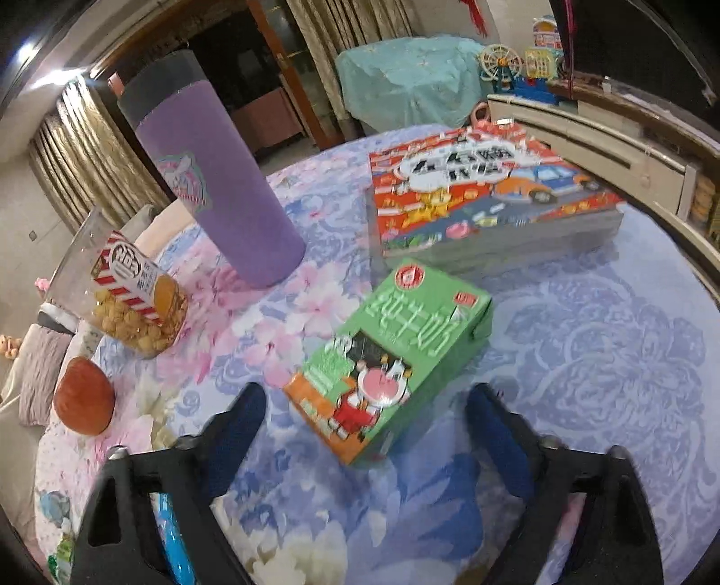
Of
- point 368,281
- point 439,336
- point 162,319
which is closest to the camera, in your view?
point 439,336

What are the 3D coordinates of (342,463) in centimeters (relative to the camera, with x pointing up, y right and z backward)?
(-6.9, -1.0, -11.0)

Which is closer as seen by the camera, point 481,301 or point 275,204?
point 481,301

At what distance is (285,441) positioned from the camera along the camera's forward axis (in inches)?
4.94

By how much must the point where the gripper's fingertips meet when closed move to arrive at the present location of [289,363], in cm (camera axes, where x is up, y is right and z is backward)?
(0.5, -4.6, -2.5)

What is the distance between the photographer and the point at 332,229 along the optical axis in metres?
0.227

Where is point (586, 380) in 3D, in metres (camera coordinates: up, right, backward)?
(-0.032, 0.098, -0.091)

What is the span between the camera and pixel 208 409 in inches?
6.01

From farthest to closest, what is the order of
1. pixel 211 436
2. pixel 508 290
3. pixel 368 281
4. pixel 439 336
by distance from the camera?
1. pixel 368 281
2. pixel 508 290
3. pixel 439 336
4. pixel 211 436

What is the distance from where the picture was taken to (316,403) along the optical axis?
0.337ft

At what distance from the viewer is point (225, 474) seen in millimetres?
72

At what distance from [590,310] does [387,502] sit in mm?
133

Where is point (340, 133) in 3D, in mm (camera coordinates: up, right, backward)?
(1548, -226, -2097)

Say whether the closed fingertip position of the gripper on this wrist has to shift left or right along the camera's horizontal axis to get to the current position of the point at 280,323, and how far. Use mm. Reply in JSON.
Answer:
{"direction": "left", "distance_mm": 57}

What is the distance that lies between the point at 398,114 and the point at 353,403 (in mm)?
1632

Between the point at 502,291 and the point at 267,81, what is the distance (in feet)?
11.241

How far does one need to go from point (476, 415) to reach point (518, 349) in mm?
39

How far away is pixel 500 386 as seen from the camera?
0.353 ft

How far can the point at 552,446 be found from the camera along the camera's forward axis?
63mm

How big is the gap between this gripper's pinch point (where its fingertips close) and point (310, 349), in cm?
4.3

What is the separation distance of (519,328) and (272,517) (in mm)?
149

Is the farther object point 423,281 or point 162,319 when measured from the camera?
point 162,319

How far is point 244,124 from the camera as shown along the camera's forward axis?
8.224 feet

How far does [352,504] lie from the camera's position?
9.5cm

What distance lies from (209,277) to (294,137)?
335.8cm

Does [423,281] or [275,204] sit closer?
[423,281]

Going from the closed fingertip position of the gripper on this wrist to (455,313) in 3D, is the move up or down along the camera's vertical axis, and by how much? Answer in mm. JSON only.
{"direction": "up", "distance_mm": 35}
